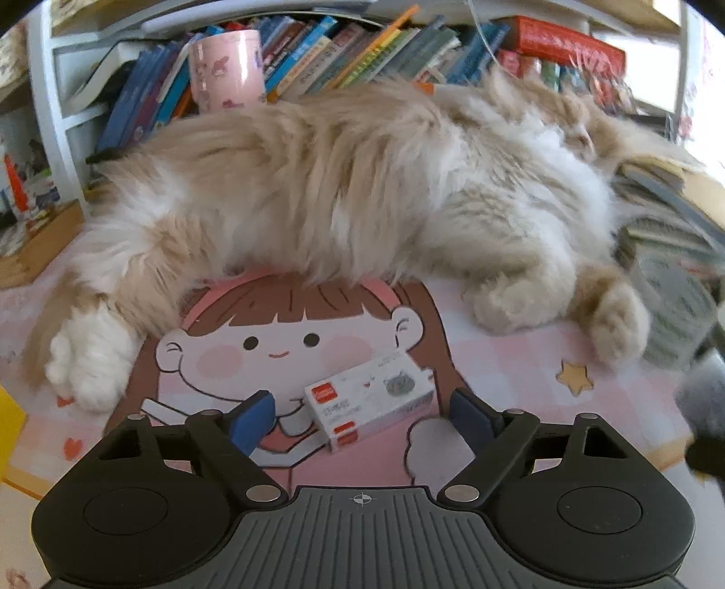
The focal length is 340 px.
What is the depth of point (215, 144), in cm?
19.8
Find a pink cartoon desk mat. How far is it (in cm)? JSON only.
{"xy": [499, 363], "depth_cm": 17.6}
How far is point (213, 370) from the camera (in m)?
0.17
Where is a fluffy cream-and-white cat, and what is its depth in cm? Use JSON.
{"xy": [340, 181], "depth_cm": 19.5}
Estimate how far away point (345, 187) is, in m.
0.20
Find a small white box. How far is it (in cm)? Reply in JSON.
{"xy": [369, 408], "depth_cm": 14.3}
